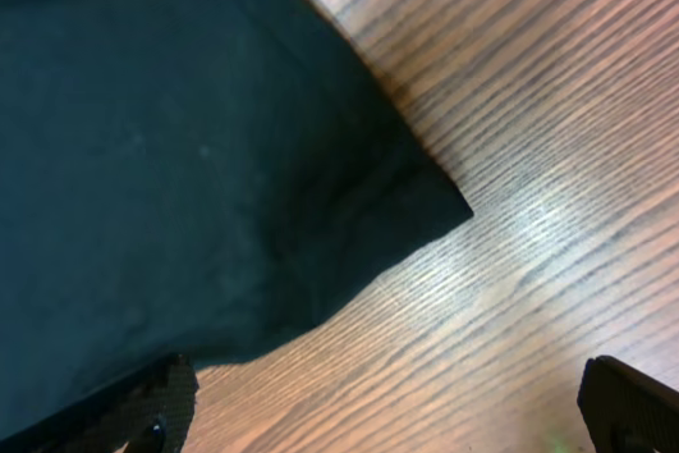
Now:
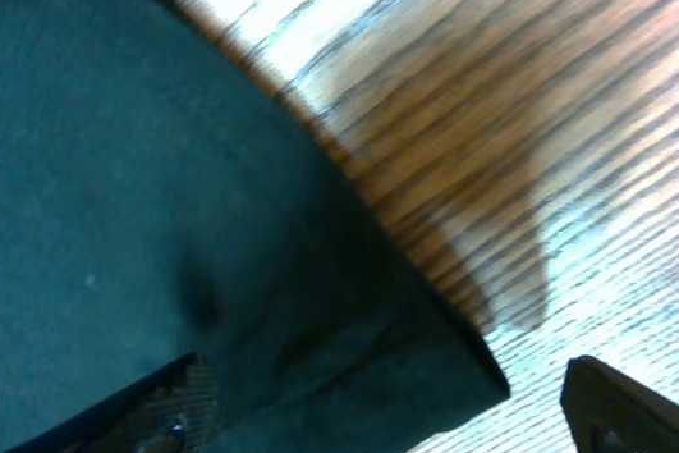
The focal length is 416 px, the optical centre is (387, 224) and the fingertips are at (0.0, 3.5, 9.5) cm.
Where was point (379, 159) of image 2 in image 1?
[392, 65]
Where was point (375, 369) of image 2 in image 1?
[392, 197]
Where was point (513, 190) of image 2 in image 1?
[475, 87]
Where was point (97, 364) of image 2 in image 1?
[206, 214]
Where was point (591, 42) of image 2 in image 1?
out of view
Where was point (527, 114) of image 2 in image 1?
[484, 36]
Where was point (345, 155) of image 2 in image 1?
[371, 63]
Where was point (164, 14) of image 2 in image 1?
out of view
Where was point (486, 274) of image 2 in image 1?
[460, 144]
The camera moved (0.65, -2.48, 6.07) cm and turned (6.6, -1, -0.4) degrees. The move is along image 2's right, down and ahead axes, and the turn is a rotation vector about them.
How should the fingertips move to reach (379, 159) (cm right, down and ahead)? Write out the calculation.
Same point in image 1: (392, 65)
Lens distortion: small
Corrected for the turn = (392, 65) rotated by (-6.6, 1, 0.4) degrees = (400, 118)
Shift in y = 118 - 159 = -41 px
Pixels from centre = 118 - 224 = -106 px
Depth = (focal length * move down - pixels from centre * move ahead) / shift = (416 * (-2.48) - (-106) * 6.07) / (-41) = (-1031.68 - (-643.42)) / (-41) = -388.26 / (-41) = 9.5 cm
Right of the camera = (x - centre x) * depth / focal length = (379 - 387) * 9.5 / 416 = -0.2 cm
Down from the camera = (y - centre y) * depth / focal length = (159 - 224) * 9.5 / 416 = -1.5 cm
Offset = (right, down, depth) - fingertips = (-0.2, -1.5, 9.5) - (0.0, 3.5, 9.5) = (-0.2, -5.0, 0.0) cm
Between the fingers? no
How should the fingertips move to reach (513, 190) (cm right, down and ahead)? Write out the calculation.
Same point in image 1: (475, 87)
Lens distortion: small
Corrected for the turn = (475, 87) rotated by (-6.6, 1, 0.4) degrees = (481, 139)
Shift in y = 139 - 190 = -51 px
Pixels from centre = 139 - 224 = -85 px
Depth = (focal length * move down - pixels from centre * move ahead) / shift = (416 * (-2.48) - (-85) * 6.07) / (-51) = (-1031.68 - (-515.95)) / (-51) = -515.73 / (-51) = 10.1 cm
Right of the camera = (x - centre x) * depth / focal length = (513 - 387) * 10.1 / 416 = 3.1 cm
Down from the camera = (y - centre y) * depth / focal length = (190 - 224) * 10.1 / 416 = -0.8 cm
Offset = (right, down, depth) - fingertips = (3.1, -0.8, 10.1) - (0.0, 3.5, 9.5) = (3.1, -4.3, 0.6) cm
Between the fingers? no
